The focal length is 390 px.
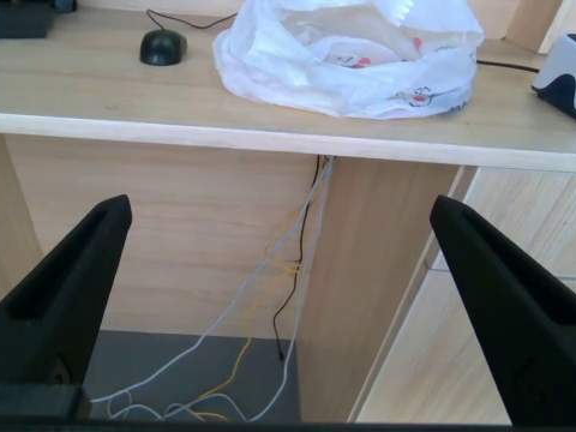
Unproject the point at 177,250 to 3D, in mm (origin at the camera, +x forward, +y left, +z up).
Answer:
(1008, 293, -91)

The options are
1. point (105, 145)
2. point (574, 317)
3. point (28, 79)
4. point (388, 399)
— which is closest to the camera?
point (574, 317)

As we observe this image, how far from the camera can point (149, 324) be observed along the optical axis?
3.911 feet

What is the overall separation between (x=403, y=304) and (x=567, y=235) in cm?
18.7

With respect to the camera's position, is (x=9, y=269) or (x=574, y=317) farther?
(x=9, y=269)

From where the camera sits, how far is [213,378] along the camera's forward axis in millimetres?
1102

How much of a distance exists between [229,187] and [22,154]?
1.519ft

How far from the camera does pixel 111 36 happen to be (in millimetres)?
545

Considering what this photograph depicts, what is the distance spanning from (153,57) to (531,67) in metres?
0.54

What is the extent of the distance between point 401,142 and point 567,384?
0.973ft

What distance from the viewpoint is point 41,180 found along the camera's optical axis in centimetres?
86.0

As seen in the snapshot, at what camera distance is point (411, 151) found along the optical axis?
35.9 centimetres

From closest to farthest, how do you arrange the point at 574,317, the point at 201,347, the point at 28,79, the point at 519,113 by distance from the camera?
the point at 574,317
the point at 28,79
the point at 519,113
the point at 201,347

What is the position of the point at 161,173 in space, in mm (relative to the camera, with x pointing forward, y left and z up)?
(865, 286, 94)

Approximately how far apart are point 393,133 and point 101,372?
108.6cm

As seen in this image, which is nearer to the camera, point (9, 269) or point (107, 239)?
point (107, 239)

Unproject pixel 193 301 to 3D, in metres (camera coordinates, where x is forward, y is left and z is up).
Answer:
(1.130, 0.279, -0.253)

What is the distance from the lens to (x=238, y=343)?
3.862ft

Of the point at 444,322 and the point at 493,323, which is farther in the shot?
the point at 444,322

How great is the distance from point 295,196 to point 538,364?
0.83 m

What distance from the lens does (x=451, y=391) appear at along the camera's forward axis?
24.06 inches

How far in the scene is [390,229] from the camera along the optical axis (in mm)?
550

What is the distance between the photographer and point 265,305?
1128 millimetres
